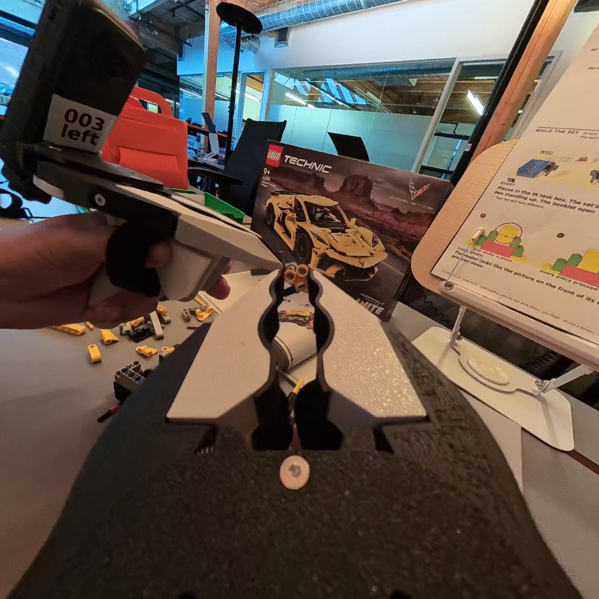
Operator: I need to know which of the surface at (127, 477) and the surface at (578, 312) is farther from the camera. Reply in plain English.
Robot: It's the surface at (578, 312).
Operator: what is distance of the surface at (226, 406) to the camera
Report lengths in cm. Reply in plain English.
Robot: Looks like 6.6 centimetres.
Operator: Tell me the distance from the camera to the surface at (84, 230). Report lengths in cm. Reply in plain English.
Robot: 14.8 centimetres.
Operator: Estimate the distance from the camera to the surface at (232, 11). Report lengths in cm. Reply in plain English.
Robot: Around 215.2 centimetres.
